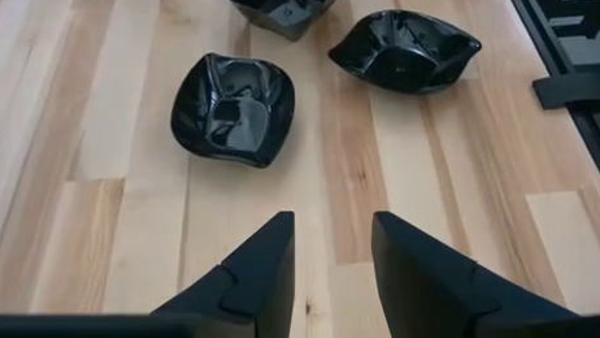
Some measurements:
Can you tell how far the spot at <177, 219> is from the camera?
28 centimetres
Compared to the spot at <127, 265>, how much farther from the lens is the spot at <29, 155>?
5 centimetres
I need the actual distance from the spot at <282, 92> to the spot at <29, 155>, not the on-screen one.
19 centimetres
